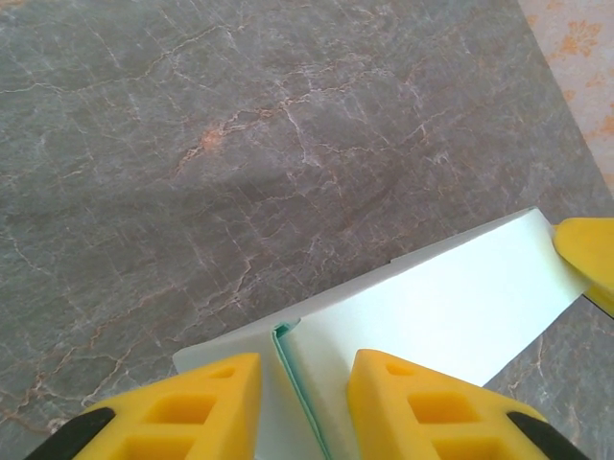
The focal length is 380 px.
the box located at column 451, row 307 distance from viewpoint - 121 mm
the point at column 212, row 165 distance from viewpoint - 210 mm
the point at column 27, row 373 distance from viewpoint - 142 mm
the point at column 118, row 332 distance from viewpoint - 162 mm
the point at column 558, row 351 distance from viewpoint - 332 mm
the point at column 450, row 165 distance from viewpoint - 334 mm
